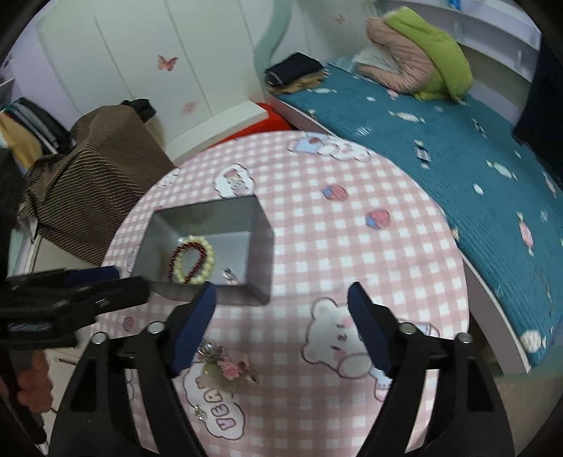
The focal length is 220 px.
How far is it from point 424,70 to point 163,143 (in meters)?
1.596

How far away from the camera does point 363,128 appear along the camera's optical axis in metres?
0.770

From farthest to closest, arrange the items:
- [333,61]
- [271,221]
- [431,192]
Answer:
[333,61]
[431,192]
[271,221]

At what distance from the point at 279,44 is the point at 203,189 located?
4.285 feet

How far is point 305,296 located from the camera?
0.211 metres

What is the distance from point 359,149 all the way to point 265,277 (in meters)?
0.240

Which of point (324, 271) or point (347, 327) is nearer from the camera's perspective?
point (347, 327)

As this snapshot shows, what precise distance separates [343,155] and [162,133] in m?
1.299

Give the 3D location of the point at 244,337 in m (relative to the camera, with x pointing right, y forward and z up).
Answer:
(-0.038, 0.200, -0.111)

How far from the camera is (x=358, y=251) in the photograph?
223mm

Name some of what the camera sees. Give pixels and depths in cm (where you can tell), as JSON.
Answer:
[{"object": "teal quilt", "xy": [440, 123], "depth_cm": 71.1}, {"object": "small pink charm", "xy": [231, 274], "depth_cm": 24.2}, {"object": "brown cloth-covered chair", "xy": [92, 176]}, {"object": "small loose charm", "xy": [201, 417]}, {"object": "cream bead bracelet", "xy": [210, 258]}, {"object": "silver metal tin", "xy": [262, 246], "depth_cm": 21.0}]

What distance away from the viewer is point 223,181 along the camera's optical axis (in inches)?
13.23

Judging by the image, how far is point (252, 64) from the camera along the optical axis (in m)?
1.079

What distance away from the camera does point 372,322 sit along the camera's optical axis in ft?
0.254

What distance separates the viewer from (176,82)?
3.155ft

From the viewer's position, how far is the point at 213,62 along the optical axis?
0.969 m

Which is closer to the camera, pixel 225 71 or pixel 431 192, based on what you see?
pixel 431 192

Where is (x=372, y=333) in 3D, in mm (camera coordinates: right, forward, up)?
(37, 76, -43)
